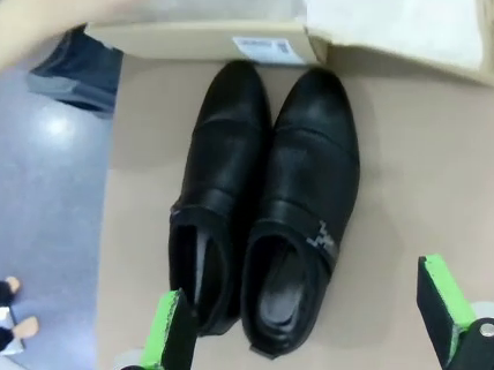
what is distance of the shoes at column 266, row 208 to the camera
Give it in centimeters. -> 35.1 centimeters
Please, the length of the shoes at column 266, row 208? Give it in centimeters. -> 27.0 centimeters
